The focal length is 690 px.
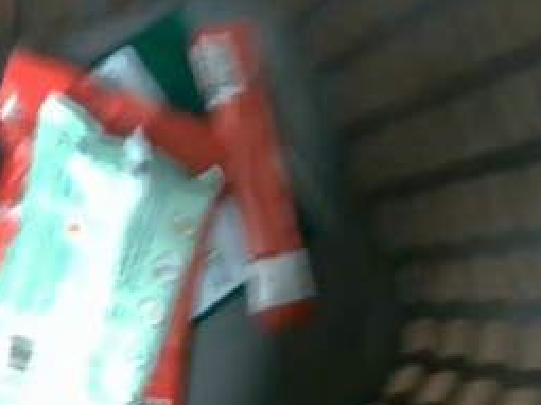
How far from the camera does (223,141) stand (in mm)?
350

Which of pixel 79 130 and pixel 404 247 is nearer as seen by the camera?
pixel 79 130

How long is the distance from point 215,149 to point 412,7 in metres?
0.106

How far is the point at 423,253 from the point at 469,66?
0.331ft

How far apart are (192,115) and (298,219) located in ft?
0.258

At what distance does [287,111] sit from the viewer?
1.248 ft

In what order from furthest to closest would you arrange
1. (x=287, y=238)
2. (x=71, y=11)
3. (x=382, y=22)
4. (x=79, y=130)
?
(x=287, y=238)
(x=382, y=22)
(x=71, y=11)
(x=79, y=130)

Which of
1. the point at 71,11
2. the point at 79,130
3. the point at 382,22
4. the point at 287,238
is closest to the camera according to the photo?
the point at 79,130

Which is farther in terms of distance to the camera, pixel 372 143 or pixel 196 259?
pixel 372 143

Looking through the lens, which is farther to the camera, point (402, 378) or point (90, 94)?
point (402, 378)

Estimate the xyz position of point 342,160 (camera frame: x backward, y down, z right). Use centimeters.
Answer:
(-38.8, -2.2, 3.6)

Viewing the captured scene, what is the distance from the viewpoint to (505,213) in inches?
12.44

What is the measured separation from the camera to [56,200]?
0.266m

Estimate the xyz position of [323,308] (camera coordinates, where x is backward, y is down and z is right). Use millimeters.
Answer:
(-372, 56, 26)

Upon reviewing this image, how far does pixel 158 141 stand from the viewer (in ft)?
1.065

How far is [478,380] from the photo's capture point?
32.9 cm

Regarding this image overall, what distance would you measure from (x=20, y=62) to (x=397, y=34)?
0.549ft

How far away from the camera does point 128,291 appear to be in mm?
273

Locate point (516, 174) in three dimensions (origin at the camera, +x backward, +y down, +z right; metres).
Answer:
(-0.304, -0.010, 0.096)

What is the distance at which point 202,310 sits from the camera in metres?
0.343

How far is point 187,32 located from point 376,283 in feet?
0.542

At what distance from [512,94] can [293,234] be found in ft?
0.397

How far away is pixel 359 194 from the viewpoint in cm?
38.7
